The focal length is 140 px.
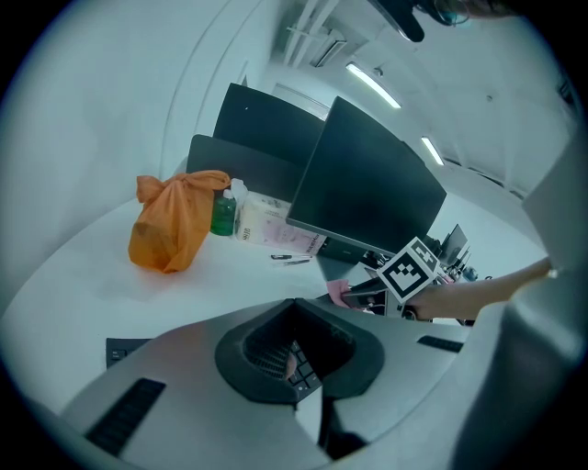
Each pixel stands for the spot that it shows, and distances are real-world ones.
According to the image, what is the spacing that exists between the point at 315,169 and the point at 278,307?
0.283m

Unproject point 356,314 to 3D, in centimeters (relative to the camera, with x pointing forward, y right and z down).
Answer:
(8.0, 4.2, 5.3)

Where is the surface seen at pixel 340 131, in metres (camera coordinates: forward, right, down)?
(0.253, 0.103, -0.222)

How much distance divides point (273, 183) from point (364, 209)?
0.902ft

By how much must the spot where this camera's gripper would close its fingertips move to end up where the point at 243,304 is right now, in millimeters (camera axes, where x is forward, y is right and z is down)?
(124, -98, 78)

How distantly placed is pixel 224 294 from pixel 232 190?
263 millimetres

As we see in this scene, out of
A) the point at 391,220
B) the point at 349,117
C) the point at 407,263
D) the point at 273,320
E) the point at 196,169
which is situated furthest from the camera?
the point at 391,220

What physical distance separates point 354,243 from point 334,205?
0.454ft

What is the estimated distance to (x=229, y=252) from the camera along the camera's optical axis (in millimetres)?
334

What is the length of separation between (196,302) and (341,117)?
45.8 cm

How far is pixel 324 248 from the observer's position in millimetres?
479

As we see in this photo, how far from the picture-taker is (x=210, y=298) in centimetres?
21.4

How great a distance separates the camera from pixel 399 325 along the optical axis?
0.058 metres

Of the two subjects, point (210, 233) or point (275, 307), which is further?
point (210, 233)

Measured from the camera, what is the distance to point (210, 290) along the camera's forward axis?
22.8 cm

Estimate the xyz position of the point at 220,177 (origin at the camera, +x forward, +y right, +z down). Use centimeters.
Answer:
(27.2, -15.7, -12.3)

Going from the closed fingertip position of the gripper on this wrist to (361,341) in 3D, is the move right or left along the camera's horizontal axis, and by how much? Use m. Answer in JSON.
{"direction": "right", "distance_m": 0.024}

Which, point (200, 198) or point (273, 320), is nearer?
point (273, 320)

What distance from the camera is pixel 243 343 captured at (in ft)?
0.167

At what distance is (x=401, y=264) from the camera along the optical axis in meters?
0.171

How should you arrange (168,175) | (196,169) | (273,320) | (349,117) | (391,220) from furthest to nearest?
(168,175) > (391,220) > (196,169) > (349,117) > (273,320)

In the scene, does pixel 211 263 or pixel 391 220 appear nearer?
pixel 211 263

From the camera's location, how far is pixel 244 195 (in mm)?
372

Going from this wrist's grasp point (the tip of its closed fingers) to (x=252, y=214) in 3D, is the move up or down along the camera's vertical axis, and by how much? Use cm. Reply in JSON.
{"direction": "up", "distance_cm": 10.5}

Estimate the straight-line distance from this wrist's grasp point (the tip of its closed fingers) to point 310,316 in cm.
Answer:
2.6

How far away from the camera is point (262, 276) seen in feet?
1.022

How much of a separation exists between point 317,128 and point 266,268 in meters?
0.517
